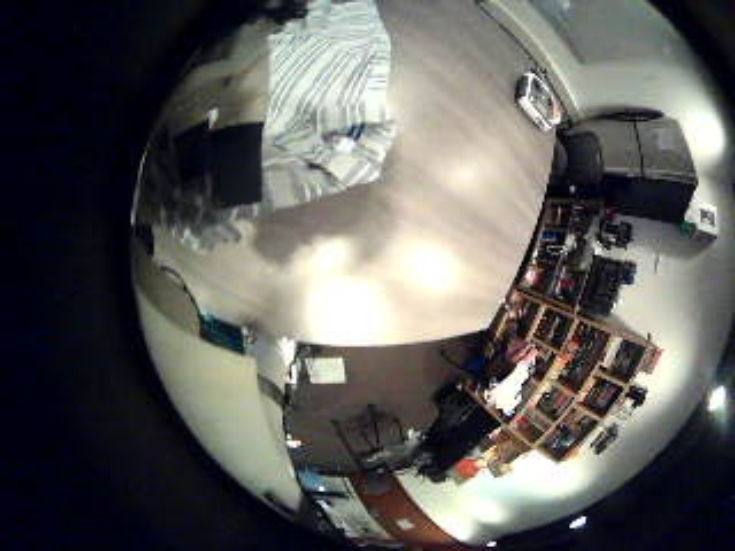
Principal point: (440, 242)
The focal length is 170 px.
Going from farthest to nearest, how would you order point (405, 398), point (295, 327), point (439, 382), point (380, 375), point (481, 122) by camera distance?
point (439, 382) → point (405, 398) → point (380, 375) → point (481, 122) → point (295, 327)

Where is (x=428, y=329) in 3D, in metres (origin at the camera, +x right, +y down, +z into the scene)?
(-0.029, 0.200, 0.371)

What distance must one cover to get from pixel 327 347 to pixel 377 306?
1.116m

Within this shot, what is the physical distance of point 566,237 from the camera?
5.136 ft

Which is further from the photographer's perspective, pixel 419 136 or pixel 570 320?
pixel 570 320

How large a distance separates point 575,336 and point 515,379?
881mm

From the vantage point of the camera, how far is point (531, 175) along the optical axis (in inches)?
19.06

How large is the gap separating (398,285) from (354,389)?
152.7 cm

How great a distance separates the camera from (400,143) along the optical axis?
0.270 m

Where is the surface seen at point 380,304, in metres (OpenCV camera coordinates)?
(-0.114, 0.115, 0.301)

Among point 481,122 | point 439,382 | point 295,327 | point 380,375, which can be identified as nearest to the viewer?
point 295,327

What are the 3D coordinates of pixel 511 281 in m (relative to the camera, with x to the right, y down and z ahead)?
(0.219, 0.121, 0.509)

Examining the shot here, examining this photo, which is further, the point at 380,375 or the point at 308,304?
the point at 380,375

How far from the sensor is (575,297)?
59.69 inches

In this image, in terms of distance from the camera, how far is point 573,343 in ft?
3.958

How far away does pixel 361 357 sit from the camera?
1.084 m

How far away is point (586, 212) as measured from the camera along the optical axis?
5.396 feet

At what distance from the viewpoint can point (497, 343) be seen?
1.810 metres

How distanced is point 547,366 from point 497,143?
2.149 m

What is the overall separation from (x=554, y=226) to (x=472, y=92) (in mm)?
2005

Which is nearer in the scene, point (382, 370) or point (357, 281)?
point (357, 281)

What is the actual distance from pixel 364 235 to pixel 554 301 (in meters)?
1.917

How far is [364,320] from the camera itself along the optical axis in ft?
0.945
